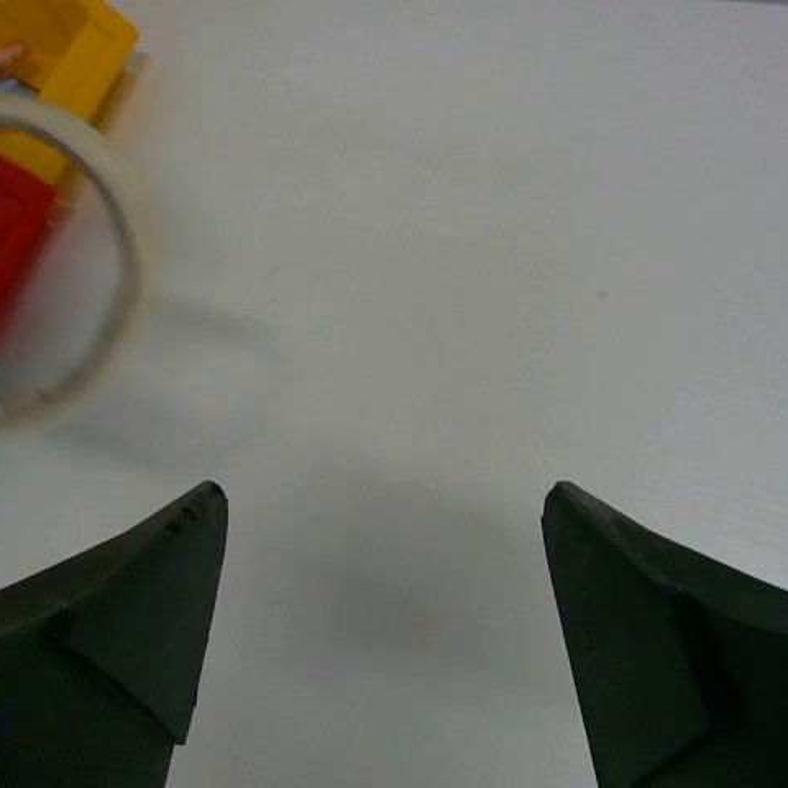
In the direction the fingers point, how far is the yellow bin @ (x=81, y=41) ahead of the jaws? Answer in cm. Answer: 34.8 cm.
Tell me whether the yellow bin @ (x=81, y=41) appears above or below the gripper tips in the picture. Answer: Above.
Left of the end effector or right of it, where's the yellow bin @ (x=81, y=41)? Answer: Left.
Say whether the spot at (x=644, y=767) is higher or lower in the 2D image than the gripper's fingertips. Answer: Lower.
